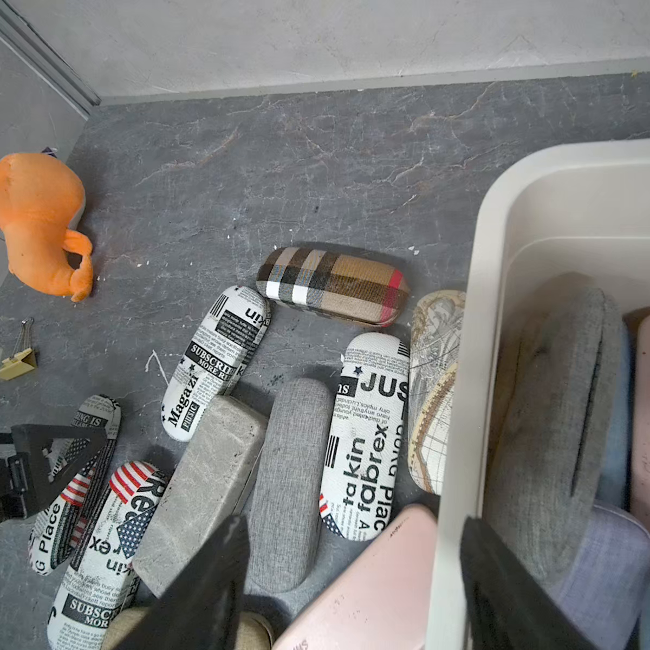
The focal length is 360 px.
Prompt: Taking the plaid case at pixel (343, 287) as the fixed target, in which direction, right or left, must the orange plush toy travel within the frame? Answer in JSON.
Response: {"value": "right"}

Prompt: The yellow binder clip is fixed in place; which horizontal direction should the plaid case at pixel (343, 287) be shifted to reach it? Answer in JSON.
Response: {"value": "left"}

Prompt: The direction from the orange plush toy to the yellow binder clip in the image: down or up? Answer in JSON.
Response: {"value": "down"}

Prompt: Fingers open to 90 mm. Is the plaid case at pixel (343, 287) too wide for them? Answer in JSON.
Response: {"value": false}

